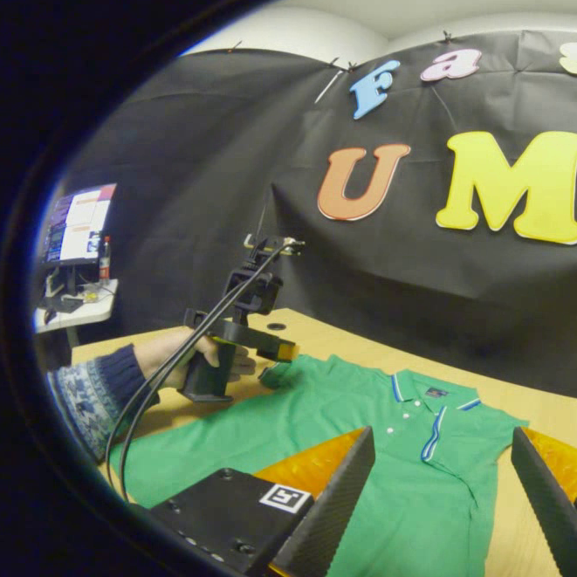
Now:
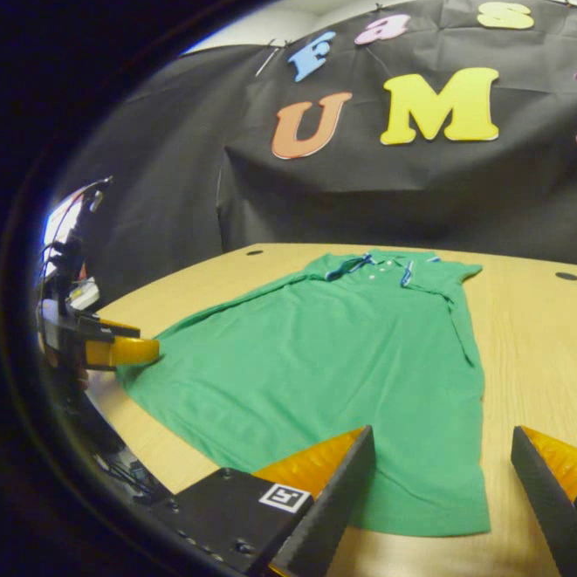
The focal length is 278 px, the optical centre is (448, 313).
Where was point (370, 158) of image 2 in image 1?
[421, 241]
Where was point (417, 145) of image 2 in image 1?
[478, 235]
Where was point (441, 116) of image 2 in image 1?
[512, 199]
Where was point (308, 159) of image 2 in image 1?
[353, 225]
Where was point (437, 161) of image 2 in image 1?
[500, 262]
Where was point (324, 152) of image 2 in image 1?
[371, 220]
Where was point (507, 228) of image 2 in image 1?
[570, 359]
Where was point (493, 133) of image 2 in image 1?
[575, 236]
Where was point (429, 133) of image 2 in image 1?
[494, 222]
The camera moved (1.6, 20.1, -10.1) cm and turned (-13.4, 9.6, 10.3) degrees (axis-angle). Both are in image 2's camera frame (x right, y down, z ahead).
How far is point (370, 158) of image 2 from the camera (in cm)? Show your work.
In image 1: (421, 241)
Lens distortion: too large to triangulate
Depth by eye ~ 69.3 cm
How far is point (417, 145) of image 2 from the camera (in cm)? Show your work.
In image 1: (478, 235)
Lens distortion: too large to triangulate
Depth by eye ~ 65.5 cm
